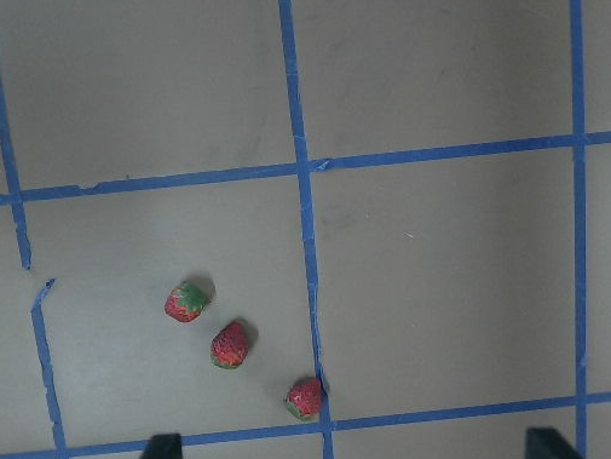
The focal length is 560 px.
1. Please report the distance between the lens and the spot at (125, 286). No need to be exact.
49 cm
2. Give me the range from the camera to the spot at (488, 172). No need to be exact.
48 cm
3. Judging from the image, how far is the spot at (125, 286) from the spot at (488, 172)? No need to be exact.
33 cm
4. What's the camera depth reading for the spot at (313, 113)? No need to be exact.
47 cm
5. 100 cm: is the spot at (522, 182) farther than that from the camera? Return a boolean.
false
6. What's the camera depth reading for the spot at (609, 18)? No need to be exact.
46 cm
